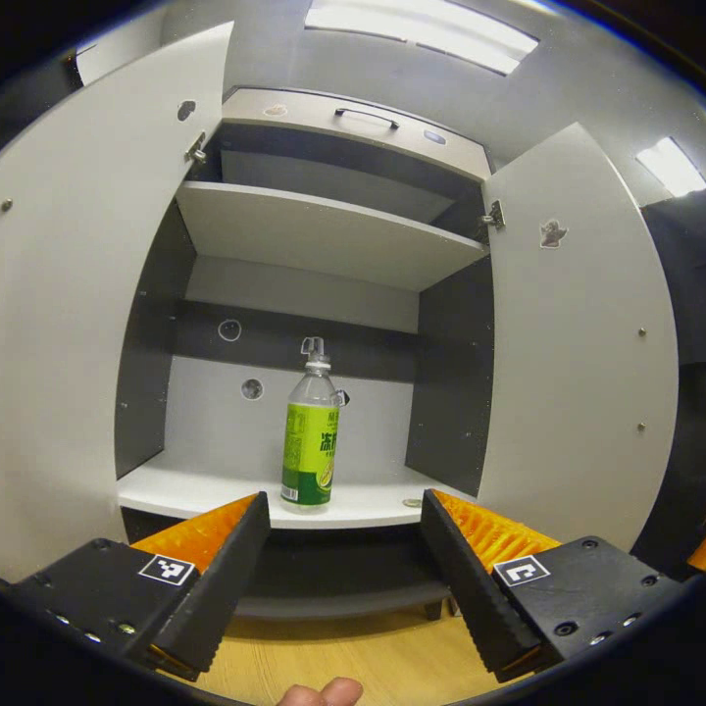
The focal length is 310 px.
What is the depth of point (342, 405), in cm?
59.9
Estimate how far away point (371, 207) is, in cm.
58.9
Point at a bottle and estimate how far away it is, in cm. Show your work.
Position in the image: (317, 400)
Endpoints: (286, 420), (337, 429)
Apparent span = √((337 − 286)² + (429 − 420)²) = 52 px
True span ≈ 5.8 cm
Depth = focal length × true span / apparent span = 310 × 5.8 / 52 = 34.6 cm
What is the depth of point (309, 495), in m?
0.33
